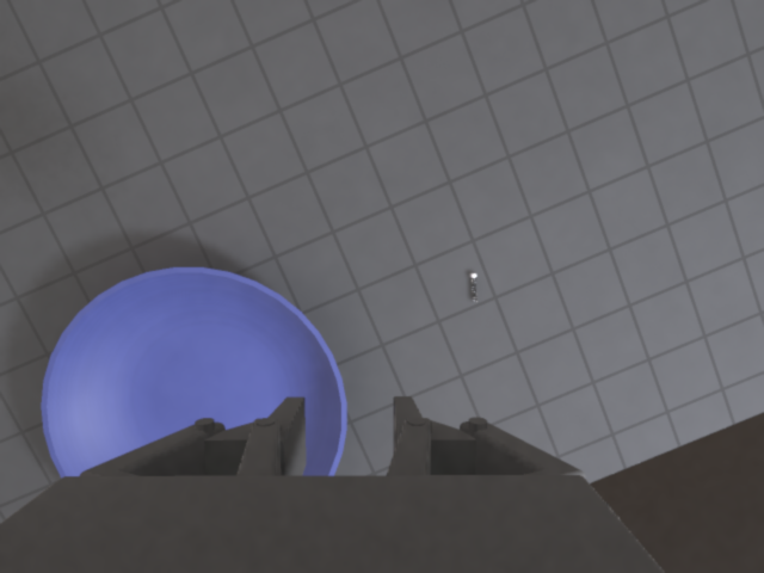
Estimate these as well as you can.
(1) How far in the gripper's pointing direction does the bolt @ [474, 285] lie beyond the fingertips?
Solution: 0.143 m.
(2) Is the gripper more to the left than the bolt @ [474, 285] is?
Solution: Yes.
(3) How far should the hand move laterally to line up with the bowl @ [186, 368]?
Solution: Left 0.110 m.
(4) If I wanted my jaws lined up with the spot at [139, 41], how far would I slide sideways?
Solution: Left 0.128 m.
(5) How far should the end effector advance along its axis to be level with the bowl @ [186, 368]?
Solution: 0.139 m.
